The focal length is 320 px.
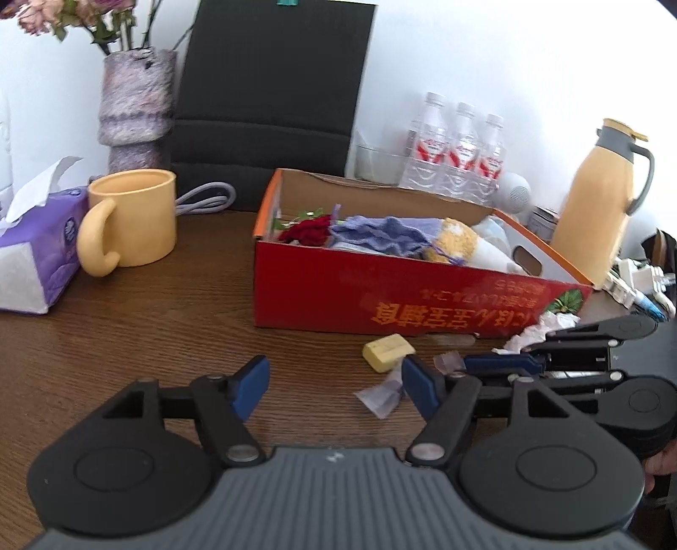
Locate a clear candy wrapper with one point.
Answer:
(381,398)

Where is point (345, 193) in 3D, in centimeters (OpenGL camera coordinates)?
(1.2, 11.9, -40.7)

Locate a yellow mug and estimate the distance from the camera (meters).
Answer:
[135,215], 0.241 meters

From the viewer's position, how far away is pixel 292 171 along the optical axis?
38.4 cm

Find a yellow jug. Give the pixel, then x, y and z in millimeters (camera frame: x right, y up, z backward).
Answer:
[600, 203], at (453, 137, -388)

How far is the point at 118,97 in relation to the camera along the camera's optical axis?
313 millimetres

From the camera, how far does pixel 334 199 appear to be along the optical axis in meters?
0.410

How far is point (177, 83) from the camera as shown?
37.5 centimetres

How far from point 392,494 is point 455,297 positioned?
0.204 meters

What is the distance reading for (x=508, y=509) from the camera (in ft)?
0.123

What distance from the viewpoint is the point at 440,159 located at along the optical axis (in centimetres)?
48.8

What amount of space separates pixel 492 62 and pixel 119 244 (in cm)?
65.6

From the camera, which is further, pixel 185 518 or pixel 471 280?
pixel 471 280

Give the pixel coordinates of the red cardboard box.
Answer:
(381, 296)

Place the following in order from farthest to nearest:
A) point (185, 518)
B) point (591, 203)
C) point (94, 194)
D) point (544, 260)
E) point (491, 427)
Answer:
point (591, 203) > point (544, 260) > point (94, 194) > point (491, 427) > point (185, 518)

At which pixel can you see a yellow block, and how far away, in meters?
(389, 352), 0.215 meters

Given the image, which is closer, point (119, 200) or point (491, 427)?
point (491, 427)

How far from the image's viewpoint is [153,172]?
29.4 cm

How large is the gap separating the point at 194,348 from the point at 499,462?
0.645 ft

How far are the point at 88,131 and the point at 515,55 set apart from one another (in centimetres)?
84.5

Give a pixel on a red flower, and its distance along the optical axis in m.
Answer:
(308, 228), 0.317 m

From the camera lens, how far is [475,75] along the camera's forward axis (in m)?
0.451

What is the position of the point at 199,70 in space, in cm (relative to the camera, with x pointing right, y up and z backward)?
(-18.7, 28.9, -32.9)
